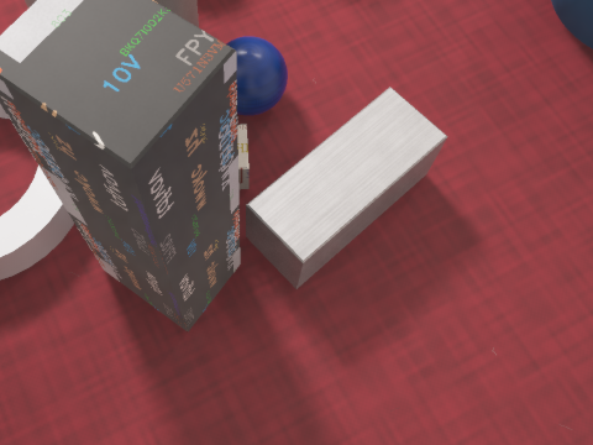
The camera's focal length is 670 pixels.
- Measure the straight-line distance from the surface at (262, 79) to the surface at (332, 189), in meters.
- 0.069 metres.
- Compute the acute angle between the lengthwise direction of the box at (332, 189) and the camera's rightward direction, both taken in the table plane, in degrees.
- 44°.
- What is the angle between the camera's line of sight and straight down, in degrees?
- 23°.
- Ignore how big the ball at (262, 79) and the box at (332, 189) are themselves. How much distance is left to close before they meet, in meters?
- 0.039 metres.
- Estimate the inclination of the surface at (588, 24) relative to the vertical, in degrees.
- 18°.
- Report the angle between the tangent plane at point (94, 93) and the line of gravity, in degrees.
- 90°.
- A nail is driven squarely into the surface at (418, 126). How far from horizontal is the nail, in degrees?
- 90°.
